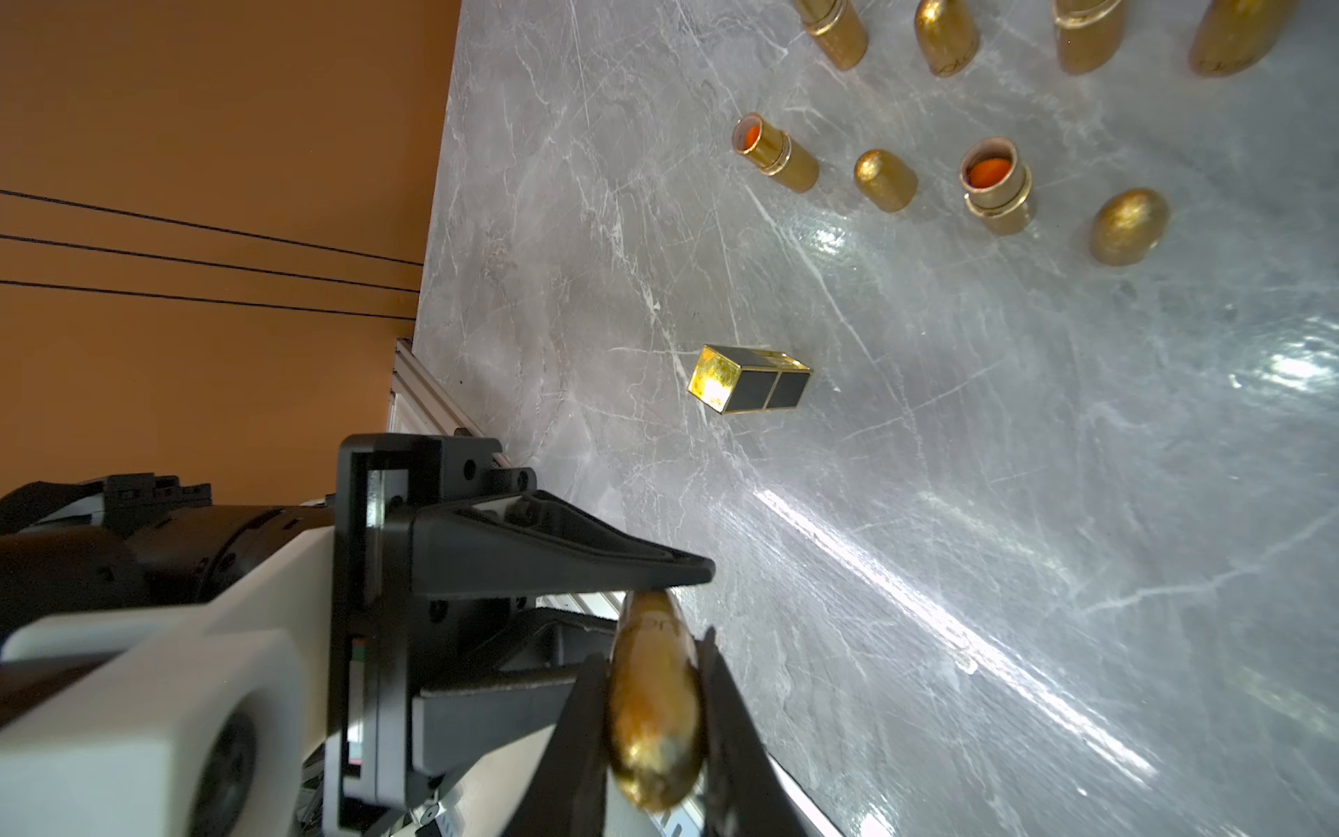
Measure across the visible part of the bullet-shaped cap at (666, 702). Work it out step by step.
Real size ≈ 1.6 cm
Edges: (608, 702), (701, 702)
Size in the image = 701 - 608 = 93 px
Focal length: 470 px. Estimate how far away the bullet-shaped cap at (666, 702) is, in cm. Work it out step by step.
Depth = focal length × real size / size in the image = 470 × 1.6 / 93 = 8.1 cm
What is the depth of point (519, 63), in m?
0.434
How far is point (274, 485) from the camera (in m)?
0.622
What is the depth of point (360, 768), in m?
0.127
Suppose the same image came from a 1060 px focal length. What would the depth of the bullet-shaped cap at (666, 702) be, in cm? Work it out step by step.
Depth = focal length × real size / size in the image = 1060 × 1.6 / 93 = 18.2 cm
